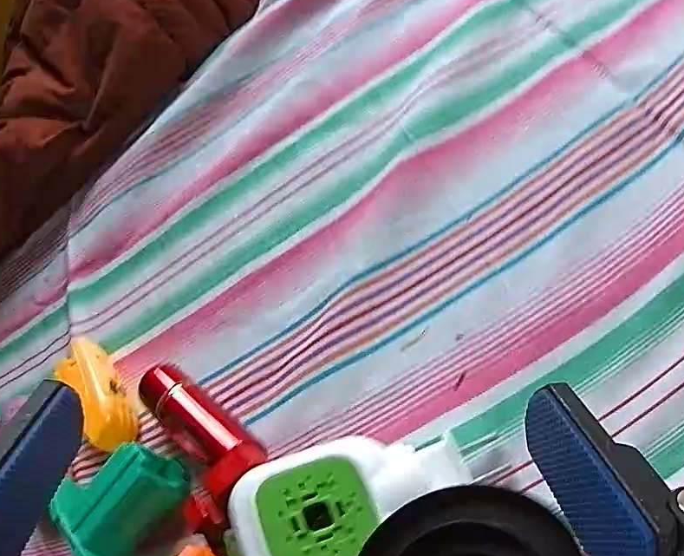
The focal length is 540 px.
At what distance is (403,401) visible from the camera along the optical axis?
20.1 centimetres

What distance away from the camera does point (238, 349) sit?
24.7 centimetres

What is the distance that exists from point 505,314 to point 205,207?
0.593 feet

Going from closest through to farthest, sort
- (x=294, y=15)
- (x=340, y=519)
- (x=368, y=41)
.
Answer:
1. (x=340, y=519)
2. (x=368, y=41)
3. (x=294, y=15)

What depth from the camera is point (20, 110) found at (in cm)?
35.6

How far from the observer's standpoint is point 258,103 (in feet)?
1.035

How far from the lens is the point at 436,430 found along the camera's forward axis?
190 millimetres

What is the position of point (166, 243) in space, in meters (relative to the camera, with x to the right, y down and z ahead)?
(-0.102, -0.019, 0.299)

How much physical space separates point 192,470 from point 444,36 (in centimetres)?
25.8

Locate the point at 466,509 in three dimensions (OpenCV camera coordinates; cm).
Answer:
(3.0, 5.5, 11.6)

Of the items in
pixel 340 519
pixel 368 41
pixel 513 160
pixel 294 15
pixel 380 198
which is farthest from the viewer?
pixel 294 15

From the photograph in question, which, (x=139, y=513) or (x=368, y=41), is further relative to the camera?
(x=368, y=41)

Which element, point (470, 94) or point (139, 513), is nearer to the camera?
point (139, 513)

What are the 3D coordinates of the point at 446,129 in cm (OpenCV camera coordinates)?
(5.0, -7.0, 24.5)

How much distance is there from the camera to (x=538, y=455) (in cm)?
11.0

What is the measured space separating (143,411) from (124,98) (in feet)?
0.748

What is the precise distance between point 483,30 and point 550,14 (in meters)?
0.040

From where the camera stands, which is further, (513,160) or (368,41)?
(368,41)

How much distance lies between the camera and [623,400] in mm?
163

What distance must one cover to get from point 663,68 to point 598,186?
7.4cm

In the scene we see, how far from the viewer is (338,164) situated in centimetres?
26.7

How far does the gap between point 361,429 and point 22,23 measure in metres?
0.472

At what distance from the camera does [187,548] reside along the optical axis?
0.190 metres
